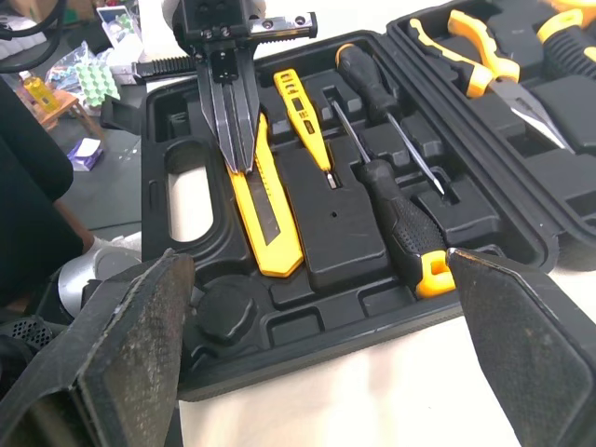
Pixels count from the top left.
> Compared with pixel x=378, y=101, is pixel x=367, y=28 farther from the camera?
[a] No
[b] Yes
[b] Yes
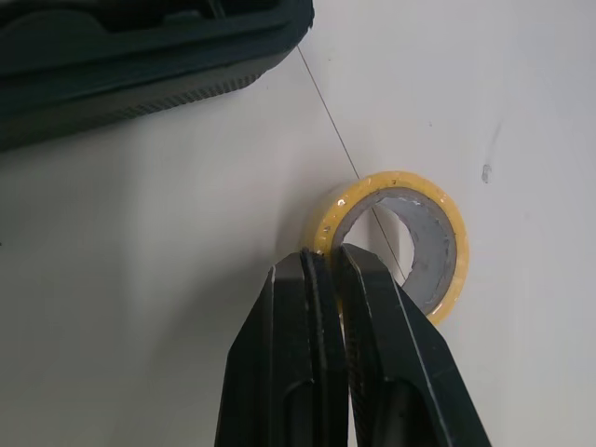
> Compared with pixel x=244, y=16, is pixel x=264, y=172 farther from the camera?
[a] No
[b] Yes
[b] Yes
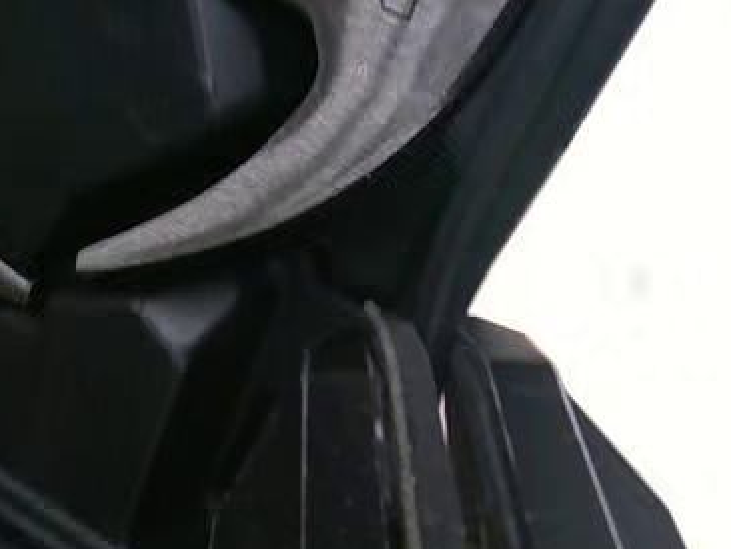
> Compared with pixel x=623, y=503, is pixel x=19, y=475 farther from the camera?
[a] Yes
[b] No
[a] Yes
